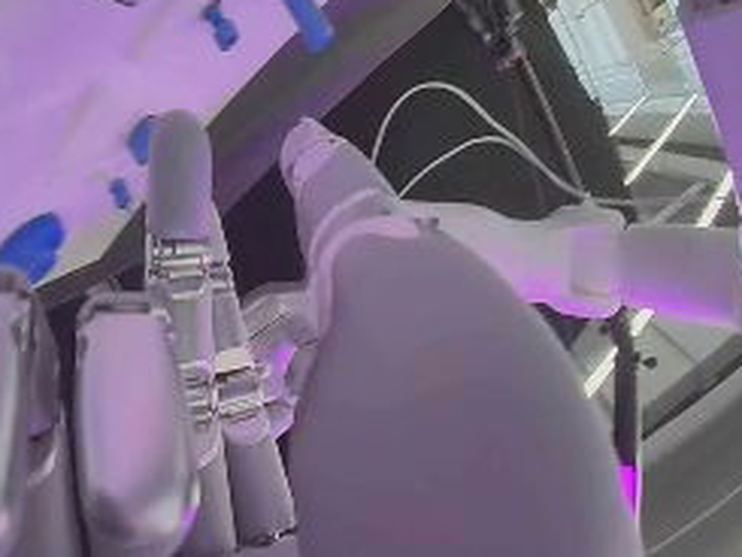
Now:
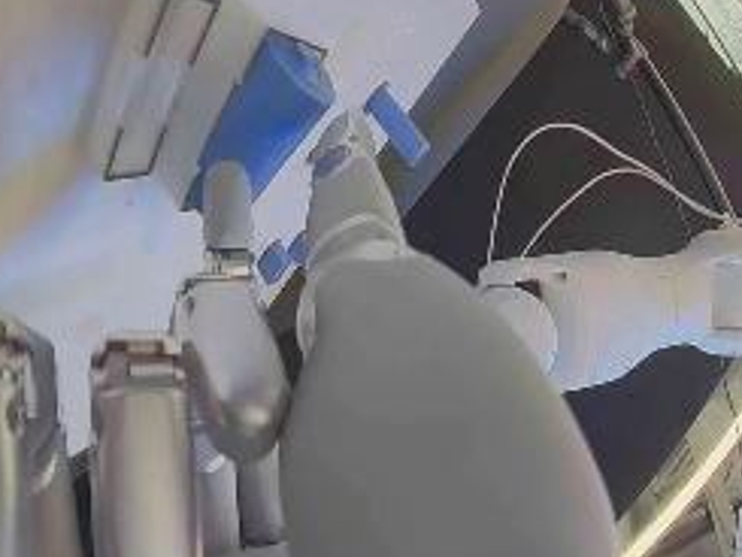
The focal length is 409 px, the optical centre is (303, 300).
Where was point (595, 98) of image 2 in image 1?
[471, 83]
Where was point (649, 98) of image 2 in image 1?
[521, 94]
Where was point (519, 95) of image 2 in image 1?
[399, 66]
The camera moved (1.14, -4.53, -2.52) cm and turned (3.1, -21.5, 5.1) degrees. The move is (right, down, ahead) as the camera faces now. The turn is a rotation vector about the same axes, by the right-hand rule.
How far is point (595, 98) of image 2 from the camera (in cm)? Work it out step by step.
In image 1: (471, 83)
Lens distortion: too large to triangulate
Depth by eye ≈ 55.8 cm
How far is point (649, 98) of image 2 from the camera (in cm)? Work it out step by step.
In image 1: (521, 94)
Lens distortion: too large to triangulate
Depth by eye ≈ 49.6 cm
